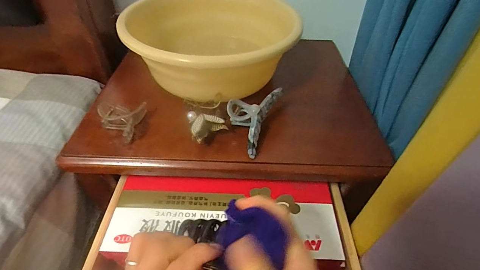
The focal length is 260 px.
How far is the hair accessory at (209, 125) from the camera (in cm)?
38.6
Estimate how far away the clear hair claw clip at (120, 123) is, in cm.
40.1
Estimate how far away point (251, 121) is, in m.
0.374
